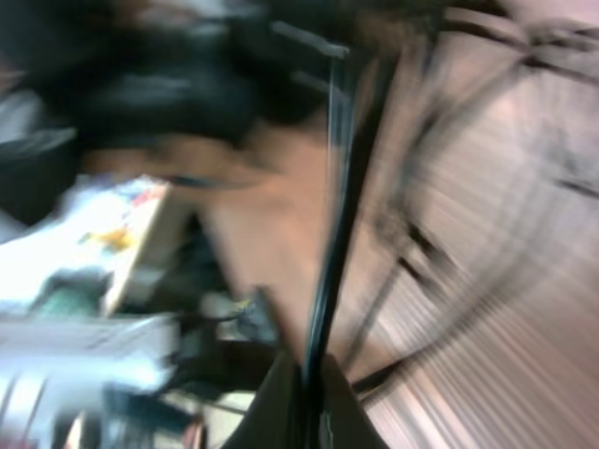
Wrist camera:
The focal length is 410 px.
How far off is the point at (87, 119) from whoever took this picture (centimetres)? The estimated depth of the point at (87, 119) from the camera is 20.5 cm.
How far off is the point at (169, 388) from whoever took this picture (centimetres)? The estimated depth of the point at (169, 388) from the camera is 40.7 cm.
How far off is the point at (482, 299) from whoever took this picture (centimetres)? The estimated depth of the point at (482, 299) from the camera is 32.7 cm.
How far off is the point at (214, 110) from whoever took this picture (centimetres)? The estimated depth of the point at (214, 110) from the camera is 16.9 cm.
